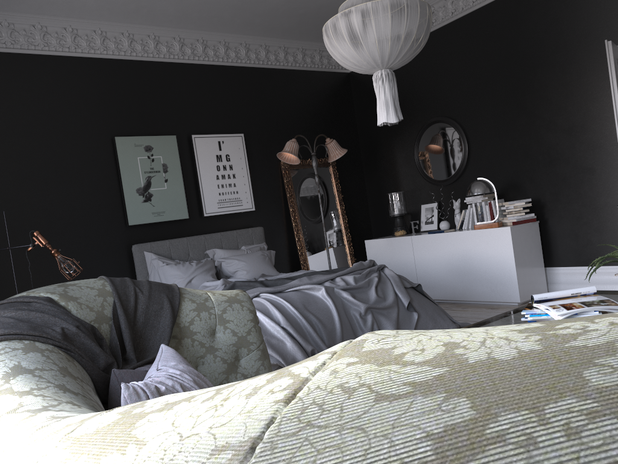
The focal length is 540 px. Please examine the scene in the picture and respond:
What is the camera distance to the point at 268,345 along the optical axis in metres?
4.05

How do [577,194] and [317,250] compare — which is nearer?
[577,194]

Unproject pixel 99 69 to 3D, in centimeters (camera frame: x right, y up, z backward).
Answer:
(-246, 203, -627)

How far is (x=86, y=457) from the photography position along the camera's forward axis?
1.37 feet

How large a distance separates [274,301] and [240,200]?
2.97 meters

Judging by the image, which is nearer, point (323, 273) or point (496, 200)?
point (323, 273)

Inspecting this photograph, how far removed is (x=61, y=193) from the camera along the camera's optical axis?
5952mm

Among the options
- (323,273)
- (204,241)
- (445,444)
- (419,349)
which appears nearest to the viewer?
(445,444)

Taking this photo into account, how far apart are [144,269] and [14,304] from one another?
4510 mm

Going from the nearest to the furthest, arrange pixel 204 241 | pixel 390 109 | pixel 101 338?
pixel 101 338 → pixel 390 109 → pixel 204 241

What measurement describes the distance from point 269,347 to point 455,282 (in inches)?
129

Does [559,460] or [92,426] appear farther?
[92,426]

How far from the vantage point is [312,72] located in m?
8.08

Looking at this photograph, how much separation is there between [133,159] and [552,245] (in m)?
5.01

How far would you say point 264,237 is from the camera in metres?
7.25

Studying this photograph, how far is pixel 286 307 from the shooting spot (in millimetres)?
4409

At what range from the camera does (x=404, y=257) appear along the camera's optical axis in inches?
283

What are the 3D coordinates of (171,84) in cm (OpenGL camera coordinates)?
(-174, 200, -677)

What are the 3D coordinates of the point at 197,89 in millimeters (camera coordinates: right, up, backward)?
(-1452, 2001, -6977)

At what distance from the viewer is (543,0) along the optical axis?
5.85 meters

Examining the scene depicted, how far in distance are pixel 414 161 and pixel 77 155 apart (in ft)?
14.6

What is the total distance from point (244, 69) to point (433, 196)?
316 cm

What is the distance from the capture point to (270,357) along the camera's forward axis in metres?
4.04
